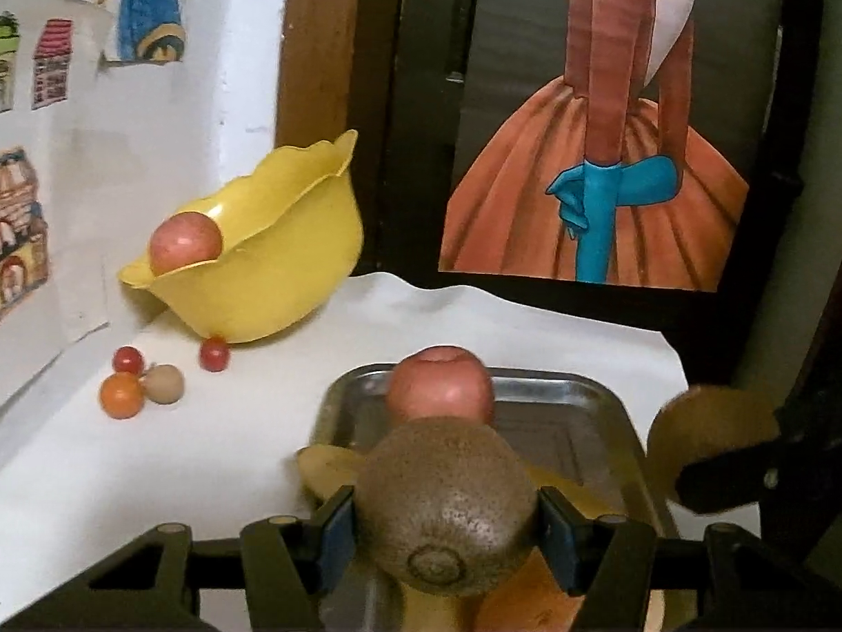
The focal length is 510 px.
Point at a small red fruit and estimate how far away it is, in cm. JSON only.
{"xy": [214, 353], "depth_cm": 34.9}
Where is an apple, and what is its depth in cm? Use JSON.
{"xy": [440, 381], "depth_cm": 28.9}
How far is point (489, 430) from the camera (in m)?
0.149
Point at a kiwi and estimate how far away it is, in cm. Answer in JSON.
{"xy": [444, 497], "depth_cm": 12.6}
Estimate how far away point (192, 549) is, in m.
0.089
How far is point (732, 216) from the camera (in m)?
0.851
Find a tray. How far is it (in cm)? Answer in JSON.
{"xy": [567, 425], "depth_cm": 34.4}
